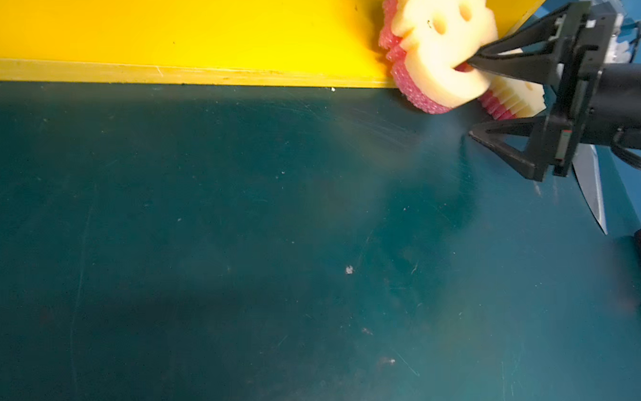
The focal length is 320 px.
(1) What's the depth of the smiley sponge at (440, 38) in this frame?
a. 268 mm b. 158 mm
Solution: a.
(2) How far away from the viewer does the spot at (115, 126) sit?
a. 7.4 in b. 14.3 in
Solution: a.
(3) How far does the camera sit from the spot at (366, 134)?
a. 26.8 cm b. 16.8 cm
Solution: a.
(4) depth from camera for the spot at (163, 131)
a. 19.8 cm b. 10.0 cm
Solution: a.
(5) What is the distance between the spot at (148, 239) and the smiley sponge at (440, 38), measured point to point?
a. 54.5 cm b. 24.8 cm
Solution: b.
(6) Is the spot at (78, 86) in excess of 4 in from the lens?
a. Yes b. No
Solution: a.
